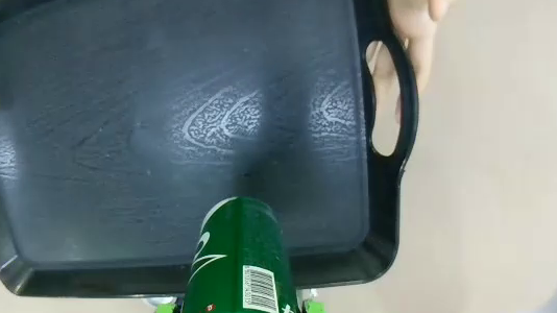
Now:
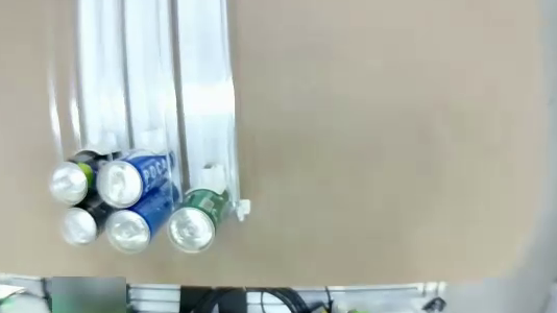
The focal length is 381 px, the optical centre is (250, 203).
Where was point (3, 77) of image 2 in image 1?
hidden
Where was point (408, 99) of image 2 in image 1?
[461, 171]
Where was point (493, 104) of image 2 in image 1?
[535, 164]
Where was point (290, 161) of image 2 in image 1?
hidden
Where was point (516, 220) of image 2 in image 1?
[552, 260]
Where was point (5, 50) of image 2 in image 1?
hidden
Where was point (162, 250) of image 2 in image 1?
out of view
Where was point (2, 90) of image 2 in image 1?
hidden
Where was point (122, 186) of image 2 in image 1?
hidden
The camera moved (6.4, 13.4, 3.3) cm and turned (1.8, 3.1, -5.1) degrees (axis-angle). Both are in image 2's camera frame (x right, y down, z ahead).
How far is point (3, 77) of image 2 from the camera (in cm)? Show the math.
Same point in image 1: hidden, so can't triangulate
Estimated depth ≈ 50.3 cm
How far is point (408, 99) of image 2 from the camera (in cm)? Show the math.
Same point in image 1: (461, 171)
Lens distortion: too large to triangulate
Estimated depth ≈ 46.7 cm
